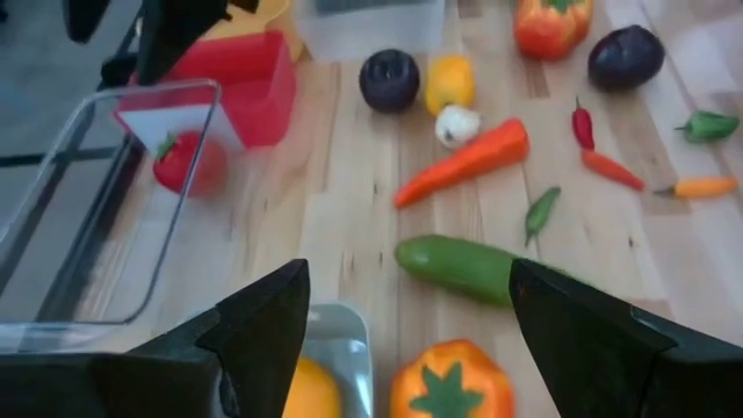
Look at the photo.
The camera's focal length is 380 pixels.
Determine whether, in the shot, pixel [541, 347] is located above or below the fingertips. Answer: below
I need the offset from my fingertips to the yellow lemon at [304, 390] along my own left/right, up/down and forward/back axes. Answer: left by 5.7 cm, down by 14.1 cm and forward by 9.7 cm
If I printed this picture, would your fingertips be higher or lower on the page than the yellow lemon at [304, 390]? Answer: higher
